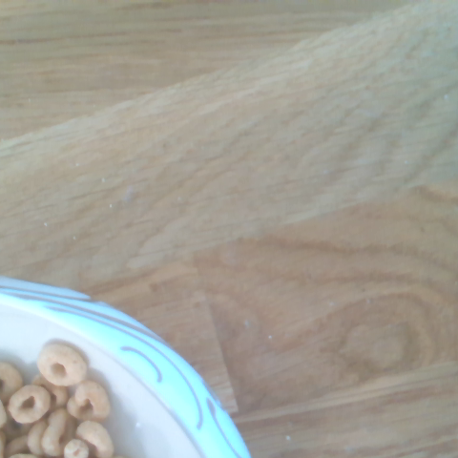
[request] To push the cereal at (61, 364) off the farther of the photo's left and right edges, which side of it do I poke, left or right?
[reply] Left.
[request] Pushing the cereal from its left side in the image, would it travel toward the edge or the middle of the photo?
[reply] The middle.
